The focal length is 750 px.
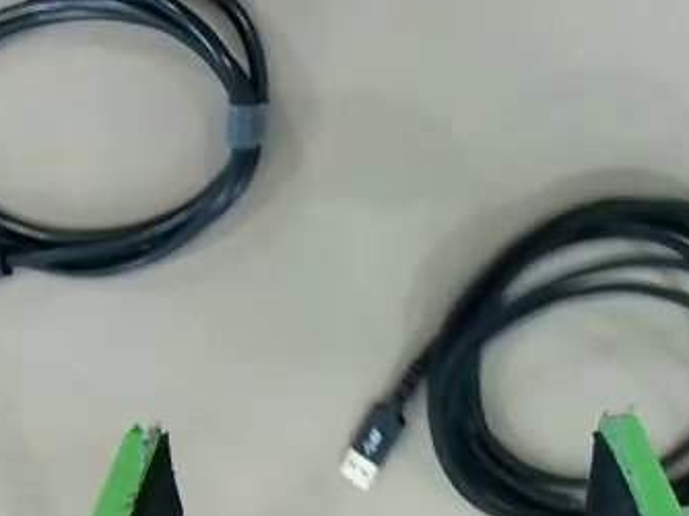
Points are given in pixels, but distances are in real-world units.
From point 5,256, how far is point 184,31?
0.367 ft

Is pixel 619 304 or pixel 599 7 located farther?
pixel 619 304

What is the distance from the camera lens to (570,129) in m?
0.242

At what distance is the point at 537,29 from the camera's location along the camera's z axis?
0.770 ft

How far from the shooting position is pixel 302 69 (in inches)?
9.77

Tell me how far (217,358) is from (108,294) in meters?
0.049

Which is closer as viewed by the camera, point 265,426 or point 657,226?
point 657,226

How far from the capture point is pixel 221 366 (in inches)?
11.13

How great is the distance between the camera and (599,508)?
13.0 cm

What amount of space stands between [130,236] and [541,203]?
145 millimetres

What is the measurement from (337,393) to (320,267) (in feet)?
0.163

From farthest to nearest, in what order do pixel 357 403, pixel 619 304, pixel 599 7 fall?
pixel 357 403
pixel 619 304
pixel 599 7

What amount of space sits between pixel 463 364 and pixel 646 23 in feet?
0.435

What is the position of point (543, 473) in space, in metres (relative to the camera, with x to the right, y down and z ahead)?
(0.077, 0.084, 0.275)

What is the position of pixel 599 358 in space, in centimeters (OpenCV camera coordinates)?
(9.4, 3.7, 26.3)

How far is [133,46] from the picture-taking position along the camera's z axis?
25.3 cm

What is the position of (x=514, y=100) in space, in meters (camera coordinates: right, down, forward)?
(0.057, -0.053, 0.242)

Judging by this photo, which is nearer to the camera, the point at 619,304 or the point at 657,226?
the point at 657,226

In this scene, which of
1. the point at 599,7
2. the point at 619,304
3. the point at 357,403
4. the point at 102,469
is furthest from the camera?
the point at 102,469

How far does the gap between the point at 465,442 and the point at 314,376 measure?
6.1 centimetres

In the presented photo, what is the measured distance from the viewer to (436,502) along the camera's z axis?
289 millimetres

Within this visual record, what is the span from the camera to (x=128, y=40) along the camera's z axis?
252mm

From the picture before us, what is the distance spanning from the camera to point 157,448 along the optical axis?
0.133 meters
